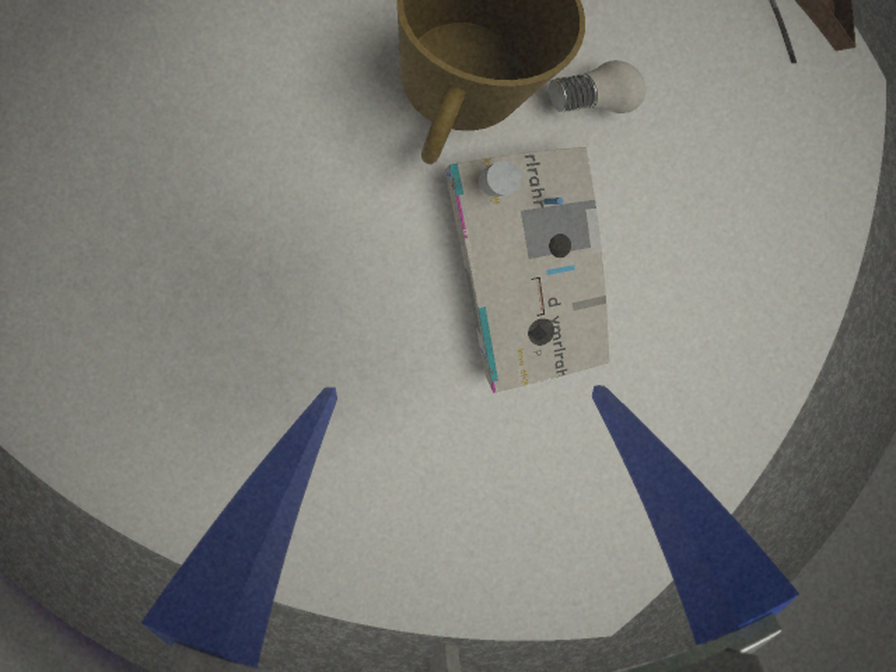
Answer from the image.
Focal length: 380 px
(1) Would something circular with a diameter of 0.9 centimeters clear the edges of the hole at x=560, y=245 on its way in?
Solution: Yep
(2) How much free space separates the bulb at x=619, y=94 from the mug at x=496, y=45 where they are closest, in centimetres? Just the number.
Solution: 1.3
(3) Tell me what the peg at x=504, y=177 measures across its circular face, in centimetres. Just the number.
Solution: 2.0
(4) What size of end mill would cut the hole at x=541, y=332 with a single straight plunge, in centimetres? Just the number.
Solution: 2.0
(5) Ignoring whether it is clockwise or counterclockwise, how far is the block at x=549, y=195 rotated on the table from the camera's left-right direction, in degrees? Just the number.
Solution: 78
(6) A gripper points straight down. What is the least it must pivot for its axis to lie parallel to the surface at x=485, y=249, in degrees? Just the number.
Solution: 90
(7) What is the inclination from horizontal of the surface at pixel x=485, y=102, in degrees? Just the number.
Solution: 90
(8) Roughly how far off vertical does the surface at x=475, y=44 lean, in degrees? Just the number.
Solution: 90
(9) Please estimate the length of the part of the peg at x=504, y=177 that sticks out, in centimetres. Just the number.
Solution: 2.7
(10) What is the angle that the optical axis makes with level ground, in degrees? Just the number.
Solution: 70
